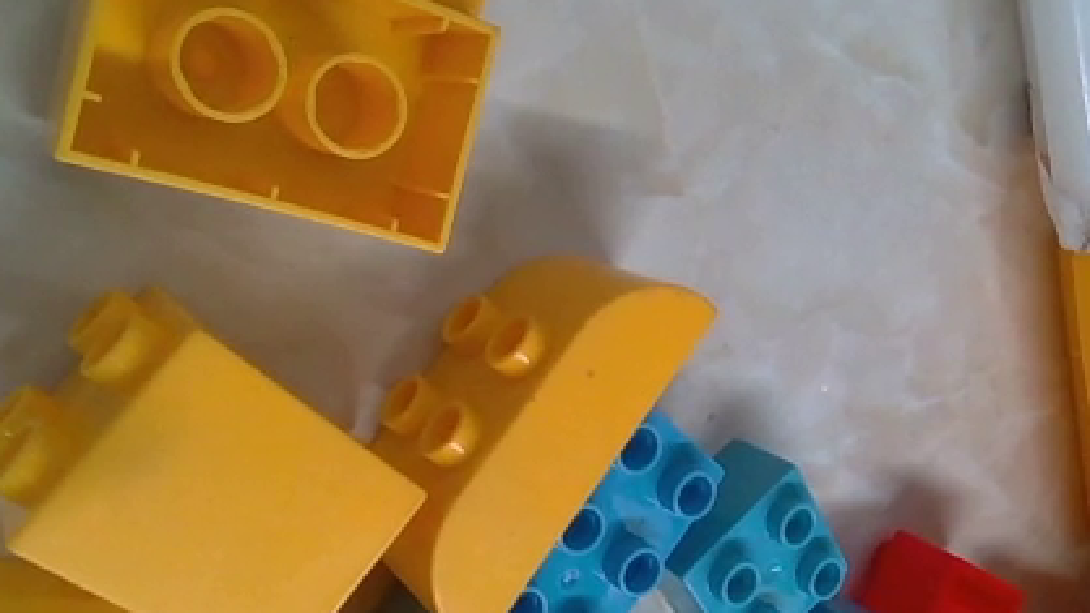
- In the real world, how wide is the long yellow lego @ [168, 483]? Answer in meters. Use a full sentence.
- The real-world width of the long yellow lego @ [168, 483] is close to 0.031 meters.
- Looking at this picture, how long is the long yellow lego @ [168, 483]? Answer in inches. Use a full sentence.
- The longest measurement of the long yellow lego @ [168, 483] is around 1.7 inches.
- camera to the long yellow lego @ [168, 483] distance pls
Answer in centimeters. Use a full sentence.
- The estimated depth of the long yellow lego @ [168, 483] from the camera is 12.0 centimeters.
